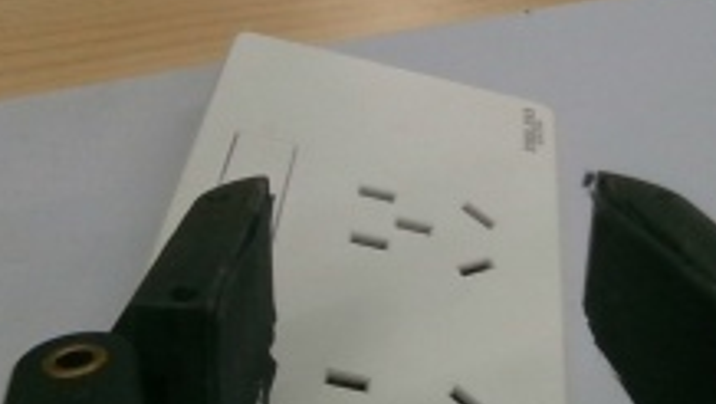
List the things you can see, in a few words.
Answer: White socket panel, grey surface, wood, black gripper fingers
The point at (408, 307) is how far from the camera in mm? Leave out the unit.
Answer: 143
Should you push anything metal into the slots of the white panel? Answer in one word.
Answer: No
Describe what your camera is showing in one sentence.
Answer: A white socket panel with several dark slots lies on a light grey surface between your two black gripper fingers, with light wood visible at the top.
